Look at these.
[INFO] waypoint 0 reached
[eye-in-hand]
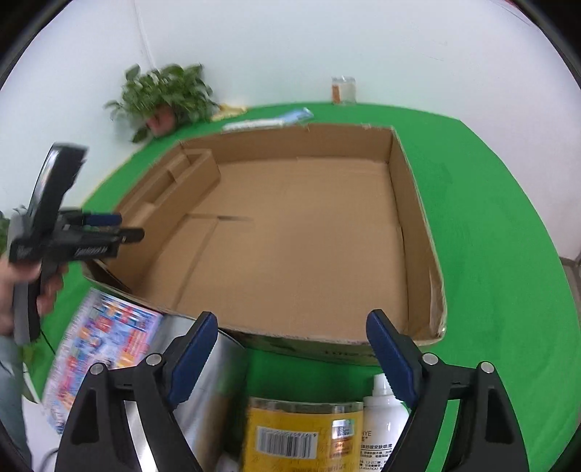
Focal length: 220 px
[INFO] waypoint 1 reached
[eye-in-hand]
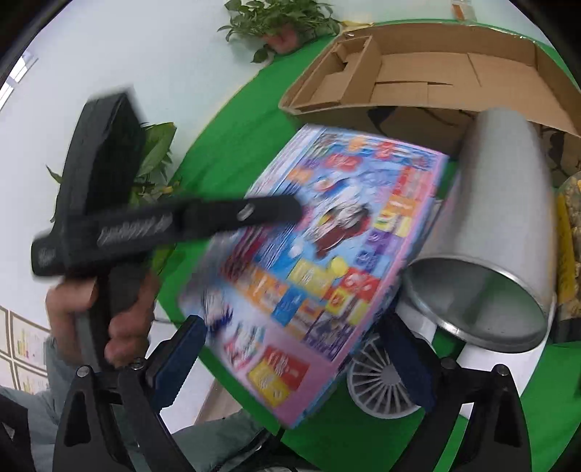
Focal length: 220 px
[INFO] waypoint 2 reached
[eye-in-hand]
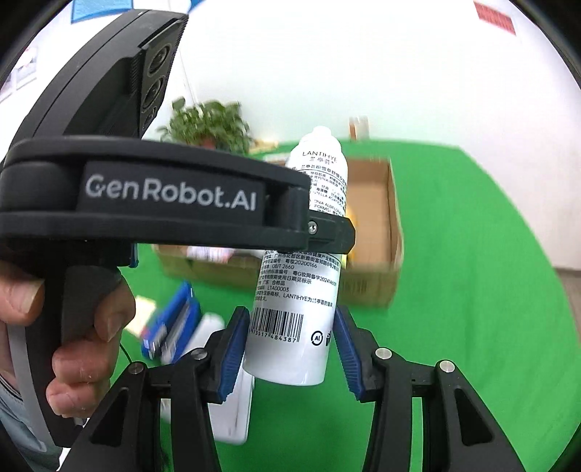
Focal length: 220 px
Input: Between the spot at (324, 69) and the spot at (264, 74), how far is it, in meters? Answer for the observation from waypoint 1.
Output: 0.582m.
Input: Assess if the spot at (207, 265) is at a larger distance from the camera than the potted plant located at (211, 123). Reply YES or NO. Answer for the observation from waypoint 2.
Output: NO.
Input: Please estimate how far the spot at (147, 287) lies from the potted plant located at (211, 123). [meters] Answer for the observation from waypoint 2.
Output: 0.847m.
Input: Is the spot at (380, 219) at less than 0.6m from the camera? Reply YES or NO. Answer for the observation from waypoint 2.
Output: YES.
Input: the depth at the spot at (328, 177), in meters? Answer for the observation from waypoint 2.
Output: 0.132m.
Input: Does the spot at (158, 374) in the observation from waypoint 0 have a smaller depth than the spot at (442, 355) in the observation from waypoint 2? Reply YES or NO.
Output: YES.
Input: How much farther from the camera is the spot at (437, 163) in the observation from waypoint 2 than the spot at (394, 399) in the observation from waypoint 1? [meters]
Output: 0.523m.
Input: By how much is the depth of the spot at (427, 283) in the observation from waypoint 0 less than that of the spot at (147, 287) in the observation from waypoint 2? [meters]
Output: 0.268m.
